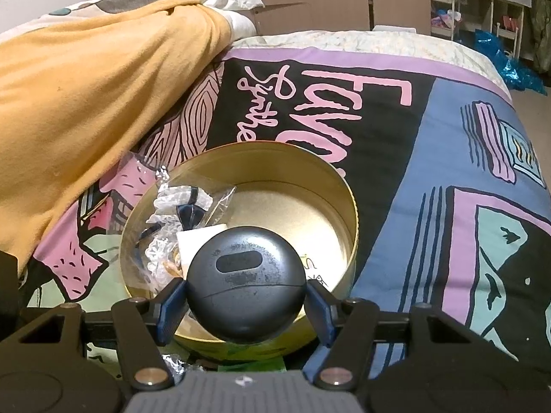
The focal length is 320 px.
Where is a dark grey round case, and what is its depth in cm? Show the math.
Location: (246, 283)
Opposite edges: (213, 334), (279, 235)
Apparent size = sqrt((279 - 213)^2 + (334 - 235)^2) = 119 px
Physical size ≈ 5.0 cm
Distance from the camera = focal length * physical size / apparent size = 320 * 5.0 / 119 = 13.4 cm
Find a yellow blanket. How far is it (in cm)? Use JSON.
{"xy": [37, 130], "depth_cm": 44.1}
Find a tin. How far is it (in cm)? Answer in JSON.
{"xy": [333, 194], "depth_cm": 38.2}
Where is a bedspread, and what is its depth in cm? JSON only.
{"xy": [460, 194], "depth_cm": 36.2}
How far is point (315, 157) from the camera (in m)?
0.374
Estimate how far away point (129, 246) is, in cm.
36.4
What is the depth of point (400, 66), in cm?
61.0
